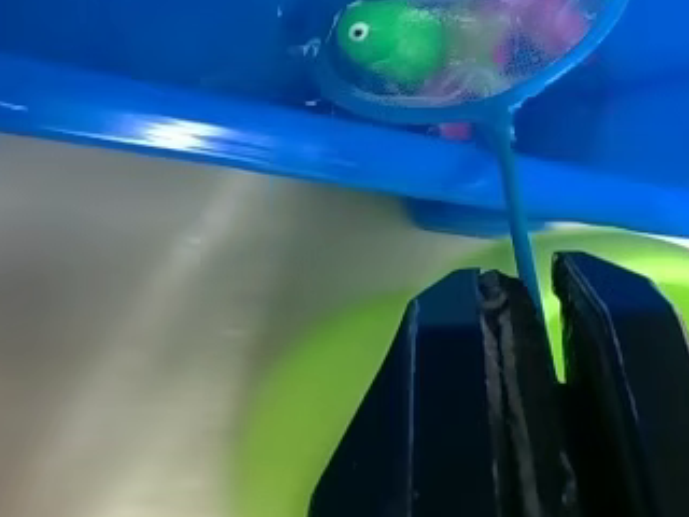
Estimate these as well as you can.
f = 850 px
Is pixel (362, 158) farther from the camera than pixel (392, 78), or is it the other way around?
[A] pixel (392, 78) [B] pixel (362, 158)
A
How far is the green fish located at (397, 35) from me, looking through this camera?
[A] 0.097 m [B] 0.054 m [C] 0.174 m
C
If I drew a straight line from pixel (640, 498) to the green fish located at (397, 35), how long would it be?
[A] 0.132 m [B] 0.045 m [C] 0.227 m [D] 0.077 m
A
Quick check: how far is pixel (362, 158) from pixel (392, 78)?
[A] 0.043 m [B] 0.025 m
A
